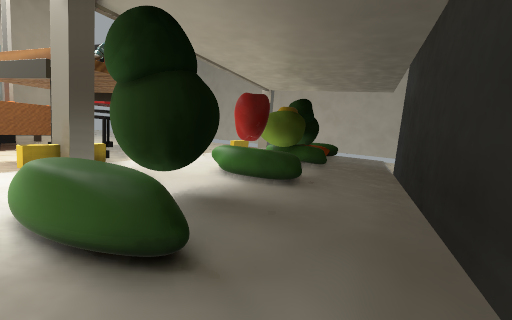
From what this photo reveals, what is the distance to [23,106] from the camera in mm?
2899

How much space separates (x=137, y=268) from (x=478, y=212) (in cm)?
55.7

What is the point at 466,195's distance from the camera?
1.673ft

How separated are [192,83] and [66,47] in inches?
18.74

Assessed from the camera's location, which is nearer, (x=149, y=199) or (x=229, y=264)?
(x=149, y=199)

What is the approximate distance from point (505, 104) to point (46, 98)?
20.692ft

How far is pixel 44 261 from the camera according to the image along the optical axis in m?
0.253

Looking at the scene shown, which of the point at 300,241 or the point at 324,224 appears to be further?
the point at 324,224

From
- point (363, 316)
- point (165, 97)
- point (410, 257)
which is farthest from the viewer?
point (165, 97)

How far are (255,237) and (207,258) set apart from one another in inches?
3.36

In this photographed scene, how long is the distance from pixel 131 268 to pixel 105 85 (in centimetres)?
195.0

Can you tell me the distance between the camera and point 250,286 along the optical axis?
0.790 feet

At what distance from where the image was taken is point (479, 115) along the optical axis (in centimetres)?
50.1

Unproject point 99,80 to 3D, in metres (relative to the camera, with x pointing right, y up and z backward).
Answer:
(-0.991, 0.503, -1.583)

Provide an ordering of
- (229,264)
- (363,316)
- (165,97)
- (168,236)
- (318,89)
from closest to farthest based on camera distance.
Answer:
1. (363,316)
2. (168,236)
3. (229,264)
4. (165,97)
5. (318,89)

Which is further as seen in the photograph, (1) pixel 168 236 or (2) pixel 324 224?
(2) pixel 324 224

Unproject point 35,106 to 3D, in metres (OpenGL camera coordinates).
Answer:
(-2.648, 0.642, -3.003)

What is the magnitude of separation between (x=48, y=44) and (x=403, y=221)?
6.373 m

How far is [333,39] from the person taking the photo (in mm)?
844

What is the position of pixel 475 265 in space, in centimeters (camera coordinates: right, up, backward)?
(38.2, -18.4, -43.5)

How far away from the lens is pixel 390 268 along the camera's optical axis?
297 mm

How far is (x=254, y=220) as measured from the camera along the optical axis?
0.415 metres

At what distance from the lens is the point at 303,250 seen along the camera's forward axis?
0.324 m
